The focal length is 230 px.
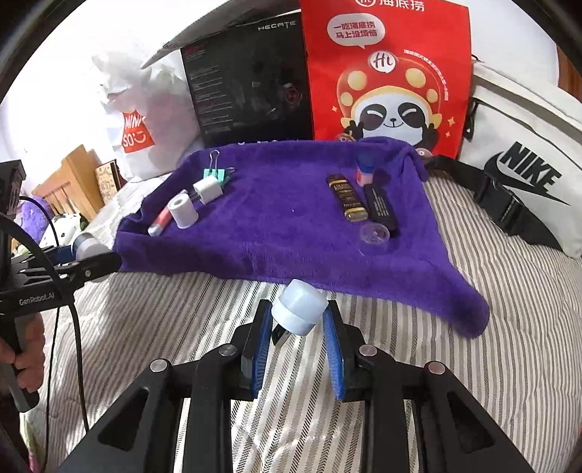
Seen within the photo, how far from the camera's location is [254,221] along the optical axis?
0.788 feet

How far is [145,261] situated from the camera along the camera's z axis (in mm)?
210

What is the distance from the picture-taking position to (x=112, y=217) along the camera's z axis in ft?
1.089

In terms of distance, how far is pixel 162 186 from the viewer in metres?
0.284

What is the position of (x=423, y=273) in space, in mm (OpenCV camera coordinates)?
(88, 23, 131)

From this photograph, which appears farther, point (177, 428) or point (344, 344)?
point (344, 344)

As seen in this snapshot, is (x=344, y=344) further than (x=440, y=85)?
No

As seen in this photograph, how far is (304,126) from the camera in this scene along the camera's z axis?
1.082ft

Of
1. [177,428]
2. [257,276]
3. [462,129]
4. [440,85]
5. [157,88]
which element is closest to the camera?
[177,428]

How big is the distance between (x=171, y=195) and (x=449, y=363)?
36.2 centimetres

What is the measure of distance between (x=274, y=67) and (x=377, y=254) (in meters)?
0.294

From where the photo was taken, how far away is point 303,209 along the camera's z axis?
244 millimetres

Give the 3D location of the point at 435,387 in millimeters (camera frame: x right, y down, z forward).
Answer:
(45, 46, 49)

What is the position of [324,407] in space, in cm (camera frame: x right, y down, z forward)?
(2.0, 10.6, 11.1)

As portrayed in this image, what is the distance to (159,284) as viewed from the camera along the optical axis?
0.202m

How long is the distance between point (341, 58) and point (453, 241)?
0.262 meters

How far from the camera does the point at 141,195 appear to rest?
0.364m

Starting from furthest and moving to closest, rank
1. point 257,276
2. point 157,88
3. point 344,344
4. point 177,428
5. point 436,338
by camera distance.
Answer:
1. point 157,88
2. point 257,276
3. point 436,338
4. point 344,344
5. point 177,428

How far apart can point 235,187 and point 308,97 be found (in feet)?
0.561

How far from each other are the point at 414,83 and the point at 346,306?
0.287 m

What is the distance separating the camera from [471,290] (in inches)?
4.71

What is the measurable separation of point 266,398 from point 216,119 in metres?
0.402

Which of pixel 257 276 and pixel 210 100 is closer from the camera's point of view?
pixel 257 276
